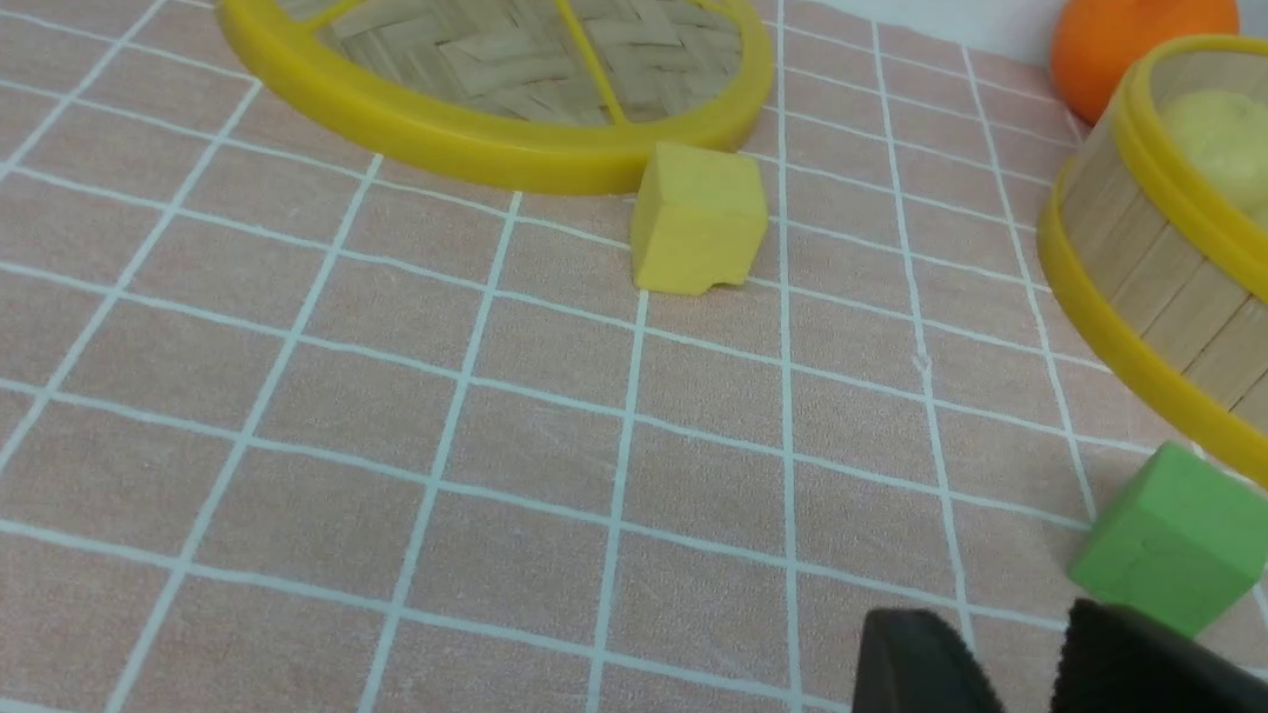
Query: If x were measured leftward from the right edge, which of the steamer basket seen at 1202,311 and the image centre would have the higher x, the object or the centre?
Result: the centre
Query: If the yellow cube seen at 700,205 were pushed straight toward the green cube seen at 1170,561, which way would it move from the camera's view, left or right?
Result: right
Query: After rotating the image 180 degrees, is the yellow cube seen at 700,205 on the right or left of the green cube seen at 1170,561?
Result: right
